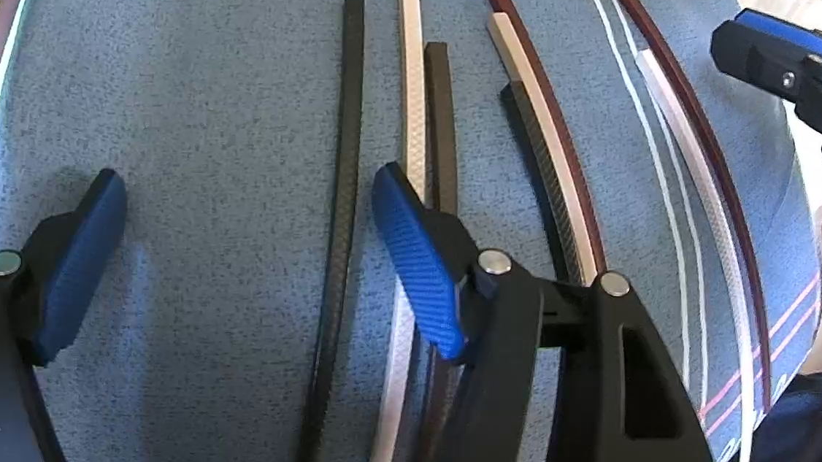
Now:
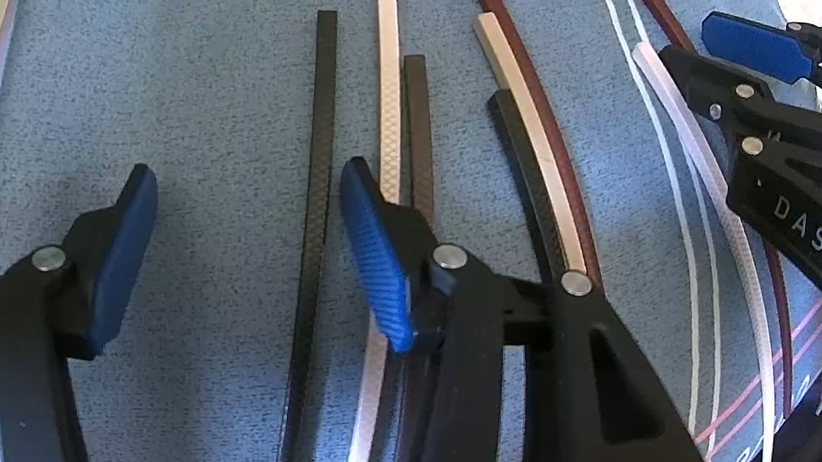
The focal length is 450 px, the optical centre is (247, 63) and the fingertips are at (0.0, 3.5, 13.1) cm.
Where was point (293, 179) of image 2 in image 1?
[321, 148]
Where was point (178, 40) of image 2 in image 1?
[204, 6]
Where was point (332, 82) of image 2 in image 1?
[360, 60]
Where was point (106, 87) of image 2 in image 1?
[129, 49]
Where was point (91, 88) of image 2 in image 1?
[114, 47]
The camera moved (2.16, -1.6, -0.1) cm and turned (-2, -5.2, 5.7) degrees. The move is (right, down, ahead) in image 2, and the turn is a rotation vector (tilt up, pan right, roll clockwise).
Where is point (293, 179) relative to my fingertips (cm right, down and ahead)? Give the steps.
In image 1: (321, 148)
Lens distortion: small
Corrected for the turn = (321, 148) rotated by (2, 5.2, -5.7) degrees = (371, 123)
Shift in x = 371 - 293 = 78 px
Pixels from centre = 371 - 247 = 124 px
Depth = (focal length * move right - pixels from centre * move ahead) / shift = (450 * 2.16 - 124 * (-0.1)) / 78 = (972 - (-12.4)) / 78 = 984.4 / 78 = 12.6 cm
Right of the camera = (x - centre x) * depth / focal length = (293 - 247) * 12.6 / 450 = 1.3 cm
Down from the camera = (y - centre y) * depth / focal length = (179 - 63) * 12.6 / 450 = 3.2 cm
Offset = (right, down, depth) - fingertips = (1.3, 3.2, 12.6) - (0.0, 3.5, 13.1) = (1.3, -0.3, -0.5) cm
Is that point where the fingertips would close? yes
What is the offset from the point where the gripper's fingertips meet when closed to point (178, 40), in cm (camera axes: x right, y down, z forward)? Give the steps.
In image 1: (204, 6)
Lens distortion: small
Corrected for the turn = (204, 6) rotated by (2, 5.2, -5.7) degrees = (239, -7)
Shift in x = 239 - 178 = 61 px
Pixels from centre = 239 - 247 = -8 px
Depth = (focal length * move right - pixels from centre * move ahead) / shift = (450 * 2.16 - (-8) * (-0.1)) / 61 = (972 - 0.8) / 61 = 971.2 / 61 = 15.9 cm
Right of the camera = (x - centre x) * depth / focal length = (178 - 247) * 15.9 / 450 = -2.4 cm
Down from the camera = (y - centre y) * depth / focal length = (40 - 63) * 15.9 / 450 = -0.8 cm
Offset = (right, down, depth) - fingertips = (-2.4, -0.8, 15.9) - (0.0, 3.5, 13.1) = (-2.4, -4.3, 2.8) cm
Is that point where the fingertips would close? no
